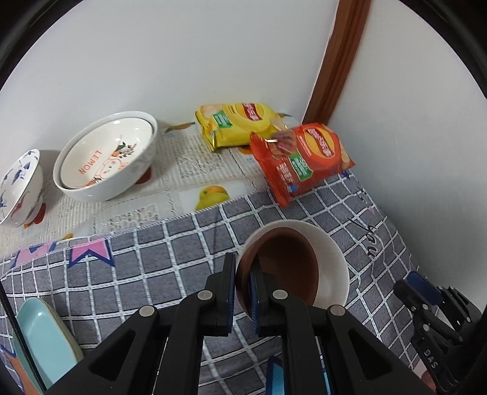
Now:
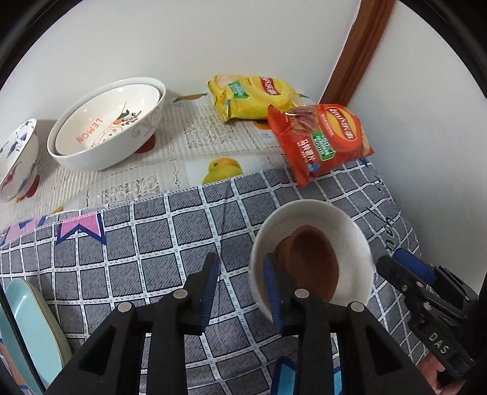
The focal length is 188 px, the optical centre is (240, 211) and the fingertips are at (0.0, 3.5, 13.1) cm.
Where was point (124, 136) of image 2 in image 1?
[124, 172]
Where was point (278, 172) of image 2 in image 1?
[262, 194]
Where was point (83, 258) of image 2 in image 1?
[94, 279]
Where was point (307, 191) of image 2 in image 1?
[289, 209]
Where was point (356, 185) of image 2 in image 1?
[337, 198]
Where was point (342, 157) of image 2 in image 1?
[321, 174]
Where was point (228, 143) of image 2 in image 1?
[216, 171]
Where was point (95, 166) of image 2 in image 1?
[99, 198]
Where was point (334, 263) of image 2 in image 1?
[315, 272]
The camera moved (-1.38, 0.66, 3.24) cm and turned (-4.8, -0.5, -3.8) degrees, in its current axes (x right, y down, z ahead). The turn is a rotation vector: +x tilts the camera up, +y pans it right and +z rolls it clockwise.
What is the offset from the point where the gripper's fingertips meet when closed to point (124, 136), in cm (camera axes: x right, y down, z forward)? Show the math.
In image 1: (124, 172)
Lens distortion: too large to triangulate
Depth ≈ 16.3 cm
Right of the camera ≈ -12.6 cm
Down from the camera ≈ -8.1 cm
Offset = (right, down, depth) - fingertips = (-12.6, -8.1, 16.3) - (0.0, 3.5, 13.1) = (-12.6, -11.6, 3.2) cm
If I closed now, would that point be between the fingertips? no
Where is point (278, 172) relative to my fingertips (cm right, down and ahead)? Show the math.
In image 1: (262, 194)
Lens distortion: too large to triangulate
Depth ≈ 23.8 cm
Right of the camera ≈ 5.0 cm
Down from the camera ≈ -5.1 cm
Offset = (right, down, depth) - fingertips = (5.0, -5.1, 23.8) - (0.0, 3.5, 13.1) = (5.0, -8.6, 10.7) cm
If I closed now, would that point be between the fingertips? no
